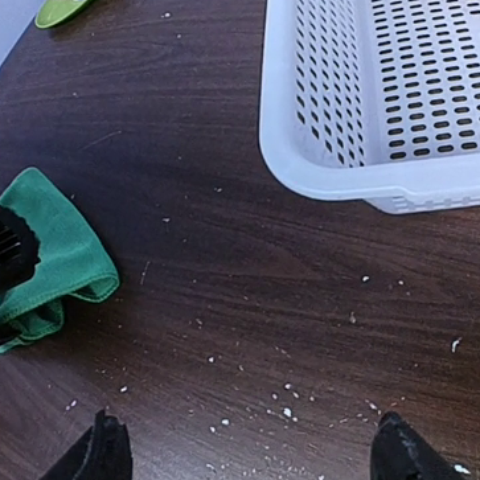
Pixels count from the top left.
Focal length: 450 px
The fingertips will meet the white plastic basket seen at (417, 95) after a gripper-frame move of one hundred twenty-two millimetres to the right, thirty-six millimetres up and two hundred thirty-eight millimetres forward.
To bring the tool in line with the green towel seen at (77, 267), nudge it left.
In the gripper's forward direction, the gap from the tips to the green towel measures two hundred seventeen millimetres.
